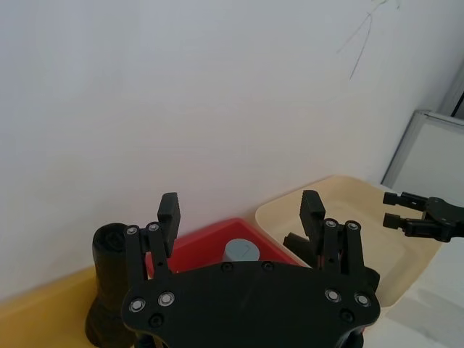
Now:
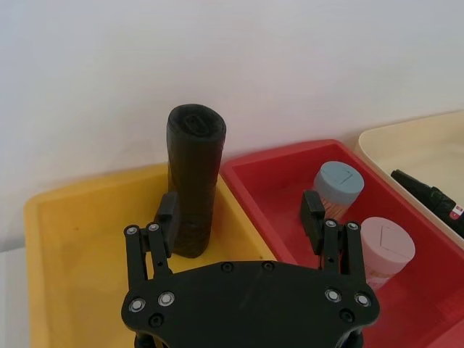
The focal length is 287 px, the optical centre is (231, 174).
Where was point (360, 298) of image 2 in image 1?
on the gripper
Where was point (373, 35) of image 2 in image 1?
[248, 143]
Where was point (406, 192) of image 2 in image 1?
[292, 254]
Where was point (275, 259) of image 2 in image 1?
hidden
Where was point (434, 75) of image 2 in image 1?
[302, 158]
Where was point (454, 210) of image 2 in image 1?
hidden
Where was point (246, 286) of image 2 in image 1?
on the gripper
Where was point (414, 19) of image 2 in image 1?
[273, 129]
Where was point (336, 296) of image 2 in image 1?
on the gripper
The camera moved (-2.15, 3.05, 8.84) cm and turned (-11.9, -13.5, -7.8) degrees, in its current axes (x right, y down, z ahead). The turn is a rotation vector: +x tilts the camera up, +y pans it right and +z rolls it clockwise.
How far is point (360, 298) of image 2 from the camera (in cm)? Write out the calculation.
Same point in image 1: it moves with the camera, so can't triangulate
Depth by eye: about 10.9 cm
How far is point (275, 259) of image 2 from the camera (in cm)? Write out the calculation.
Same point in image 1: hidden, so can't triangulate
Depth by eye: about 25.1 cm
